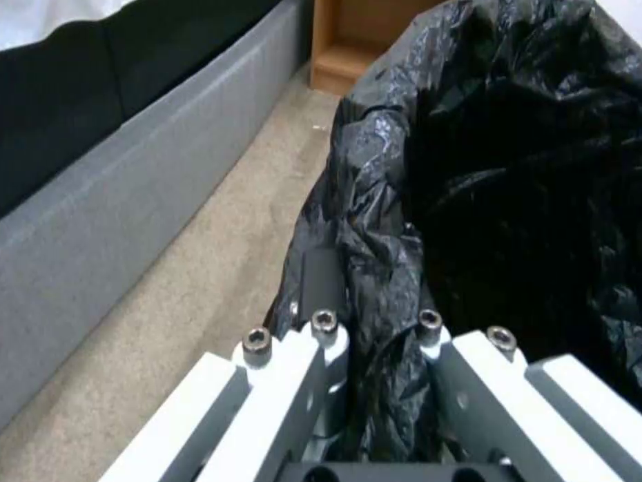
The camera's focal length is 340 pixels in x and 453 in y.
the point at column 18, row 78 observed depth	13.8 in.
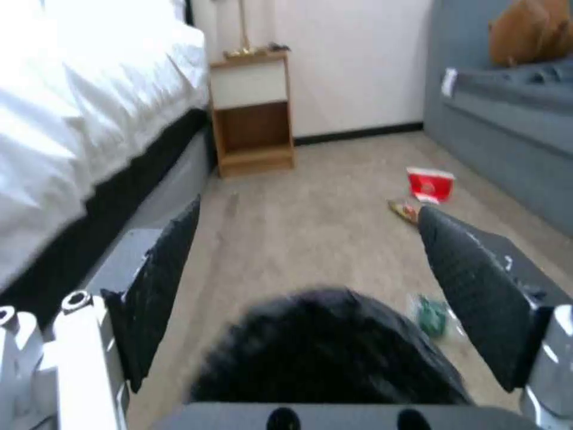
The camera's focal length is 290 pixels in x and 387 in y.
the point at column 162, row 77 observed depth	40.7 in.
